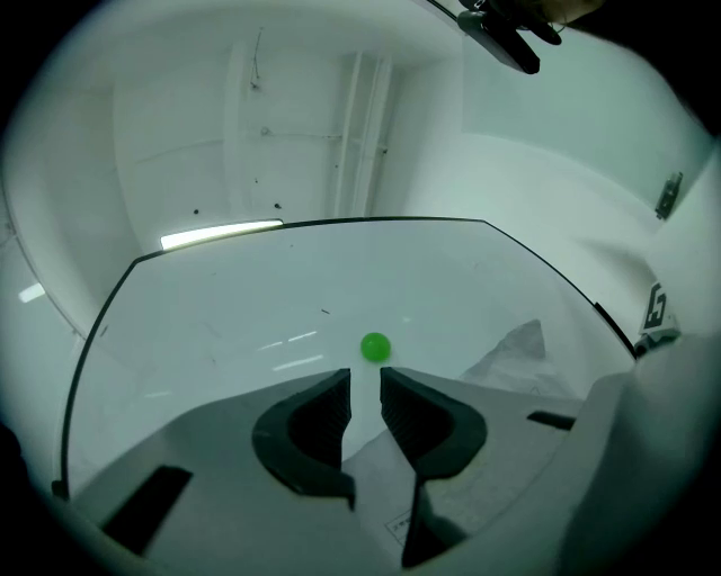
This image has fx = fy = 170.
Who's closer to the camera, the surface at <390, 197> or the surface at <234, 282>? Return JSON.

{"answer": "surface at <234, 282>"}

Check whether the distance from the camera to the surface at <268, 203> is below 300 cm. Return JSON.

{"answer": true}

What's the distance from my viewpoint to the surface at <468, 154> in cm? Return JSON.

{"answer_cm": 105.7}

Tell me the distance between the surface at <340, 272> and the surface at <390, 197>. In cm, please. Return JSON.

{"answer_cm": 211.6}

